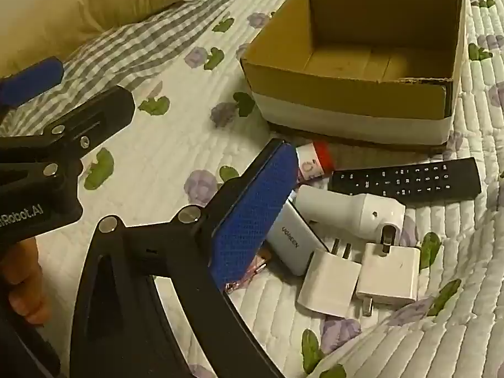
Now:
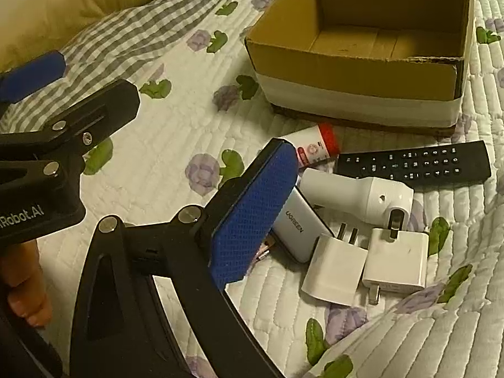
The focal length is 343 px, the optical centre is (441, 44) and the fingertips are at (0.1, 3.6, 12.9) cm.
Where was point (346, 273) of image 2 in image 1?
[340, 286]
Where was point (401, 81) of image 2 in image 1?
[393, 100]
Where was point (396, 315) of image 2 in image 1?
[388, 327]
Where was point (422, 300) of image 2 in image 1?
[413, 313]
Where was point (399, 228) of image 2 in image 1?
[391, 243]
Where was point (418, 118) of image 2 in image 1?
[409, 136]
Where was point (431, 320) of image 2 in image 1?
[421, 332]
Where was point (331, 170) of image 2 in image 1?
[326, 187]
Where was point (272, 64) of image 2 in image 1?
[268, 83]
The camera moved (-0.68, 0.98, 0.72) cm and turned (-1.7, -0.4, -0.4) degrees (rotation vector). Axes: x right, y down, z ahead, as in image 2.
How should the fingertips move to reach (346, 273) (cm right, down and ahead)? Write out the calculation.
Match in image 1: (340, 286)
Lens distortion: too large to triangulate
Depth ≈ 21.1 cm
Right of the camera ≈ -7.3 cm
Down from the camera ≈ 17.5 cm
Offset = (right, down, depth) − fingertips = (-7.3, 17.5, 21.1) − (0.1, 3.6, 12.9) = (-7.4, 13.9, 8.2) cm
Between the fingers? no
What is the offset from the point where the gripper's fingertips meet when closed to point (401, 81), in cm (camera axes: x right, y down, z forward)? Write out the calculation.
Match in image 1: (393, 100)
Lens distortion: small
With the camera's turn undone = (393, 100) rotated by (1.7, 0.4, 0.4) degrees = (395, 89)
Disparity in y = 89 − 81 = 8 px, too small to triangulate
Depth ≈ 30.1 cm
Right of the camera = (x − centre x) × depth / focal length = (401 − 441) × 30.1 / 343 = -3.5 cm
Down from the camera = (y − centre y) × depth / focal length = (81 − 44) × 30.1 / 343 = 3.2 cm
Offset = (right, down, depth) − fingertips = (-3.5, 3.2, 30.1) − (0.1, 3.6, 12.9) = (-3.6, -0.4, 17.2) cm
Between the fingers? no
